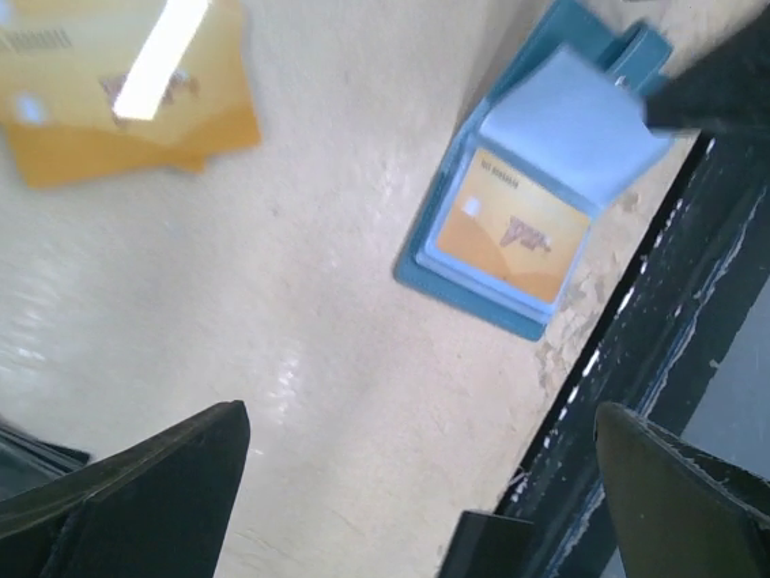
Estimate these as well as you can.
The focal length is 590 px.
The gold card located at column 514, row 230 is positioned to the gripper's right.
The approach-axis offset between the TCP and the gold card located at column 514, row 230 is 6.2 in.
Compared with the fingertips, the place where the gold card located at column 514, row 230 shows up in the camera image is higher.
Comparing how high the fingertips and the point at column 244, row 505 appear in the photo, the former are higher.
